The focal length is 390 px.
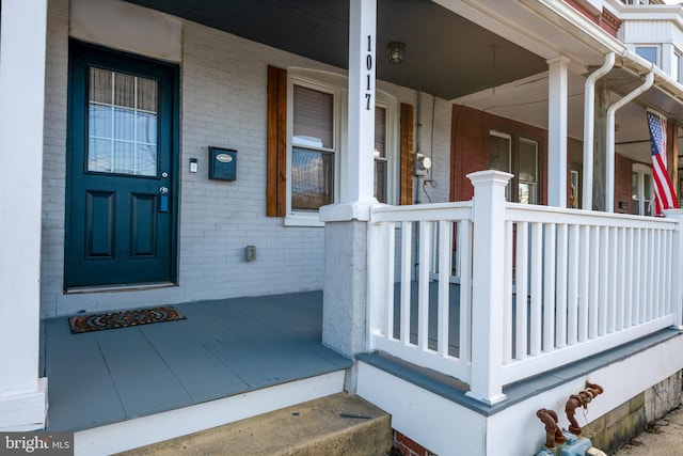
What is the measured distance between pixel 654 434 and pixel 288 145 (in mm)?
3686

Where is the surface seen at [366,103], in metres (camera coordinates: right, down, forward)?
(0.15, -0.72, 2.27)

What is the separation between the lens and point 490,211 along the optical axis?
1581 mm

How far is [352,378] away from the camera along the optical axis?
214cm

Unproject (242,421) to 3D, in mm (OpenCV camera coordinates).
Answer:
(-446, 872, 1768)

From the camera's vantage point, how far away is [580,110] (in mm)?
5391

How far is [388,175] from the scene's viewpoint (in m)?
4.71

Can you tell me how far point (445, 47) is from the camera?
145 inches

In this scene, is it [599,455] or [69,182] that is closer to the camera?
[599,455]

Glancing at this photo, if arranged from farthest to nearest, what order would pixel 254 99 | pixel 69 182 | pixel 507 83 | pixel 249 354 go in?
pixel 507 83 → pixel 254 99 → pixel 69 182 → pixel 249 354

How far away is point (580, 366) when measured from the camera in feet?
6.77

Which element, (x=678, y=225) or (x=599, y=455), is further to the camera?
(x=678, y=225)

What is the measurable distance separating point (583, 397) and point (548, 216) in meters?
0.89

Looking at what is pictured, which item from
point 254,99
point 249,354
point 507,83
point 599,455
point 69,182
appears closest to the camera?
point 599,455

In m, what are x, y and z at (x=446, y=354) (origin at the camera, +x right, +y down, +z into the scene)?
(0.49, 0.59, 1.82)

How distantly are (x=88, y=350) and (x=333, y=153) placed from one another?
2.89 m

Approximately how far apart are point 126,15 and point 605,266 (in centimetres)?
386

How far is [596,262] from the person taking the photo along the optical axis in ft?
7.41

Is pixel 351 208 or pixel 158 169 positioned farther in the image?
pixel 158 169

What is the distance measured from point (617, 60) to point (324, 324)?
11.8 ft

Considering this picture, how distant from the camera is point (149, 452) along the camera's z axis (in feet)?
4.98

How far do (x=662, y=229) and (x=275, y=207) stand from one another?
3.14 m

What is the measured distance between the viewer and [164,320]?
280cm
